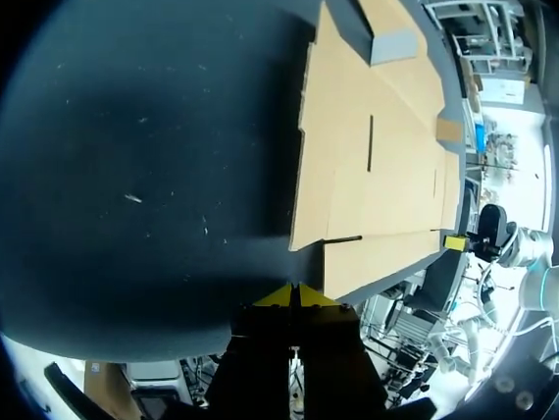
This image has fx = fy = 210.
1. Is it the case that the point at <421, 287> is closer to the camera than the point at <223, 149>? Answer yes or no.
no
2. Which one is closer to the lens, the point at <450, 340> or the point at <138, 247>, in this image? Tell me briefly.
It's the point at <138, 247>.
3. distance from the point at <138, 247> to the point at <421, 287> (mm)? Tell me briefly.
It comes to 1353 mm.
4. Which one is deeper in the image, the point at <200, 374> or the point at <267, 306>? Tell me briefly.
My answer is the point at <200, 374>.
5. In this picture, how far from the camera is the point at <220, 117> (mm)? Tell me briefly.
Roughly 78 mm.
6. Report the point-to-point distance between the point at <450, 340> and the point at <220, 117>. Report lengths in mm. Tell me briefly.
2205 mm
